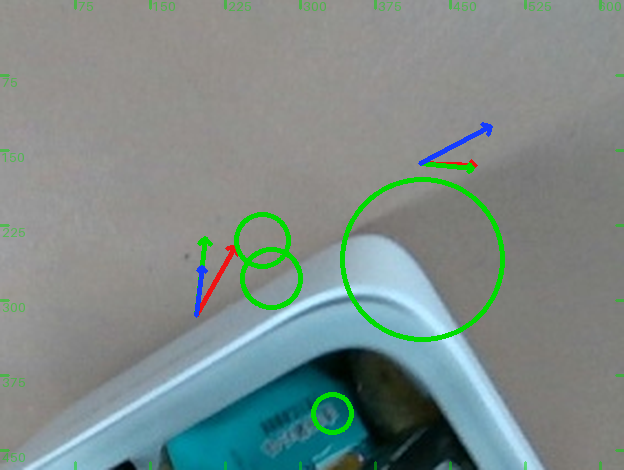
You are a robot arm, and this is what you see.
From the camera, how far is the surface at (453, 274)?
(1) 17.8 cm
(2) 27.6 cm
(2) 27.6 cm
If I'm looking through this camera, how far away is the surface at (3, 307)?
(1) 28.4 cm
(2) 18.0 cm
(1) 28.4 cm
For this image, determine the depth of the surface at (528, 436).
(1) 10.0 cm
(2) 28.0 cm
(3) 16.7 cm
(2) 28.0 cm
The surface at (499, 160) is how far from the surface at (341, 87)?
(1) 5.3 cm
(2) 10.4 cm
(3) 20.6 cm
(1) 5.3 cm
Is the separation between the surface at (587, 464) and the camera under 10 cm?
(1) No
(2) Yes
(1) No
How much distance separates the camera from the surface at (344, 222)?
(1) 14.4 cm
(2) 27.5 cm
(2) 27.5 cm
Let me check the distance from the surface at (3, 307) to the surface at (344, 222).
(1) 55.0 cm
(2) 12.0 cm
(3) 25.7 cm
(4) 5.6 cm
(2) 12.0 cm
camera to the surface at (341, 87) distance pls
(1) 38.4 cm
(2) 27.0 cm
(2) 27.0 cm
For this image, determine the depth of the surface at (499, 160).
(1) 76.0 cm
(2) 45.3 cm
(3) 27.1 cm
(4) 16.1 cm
(3) 27.1 cm
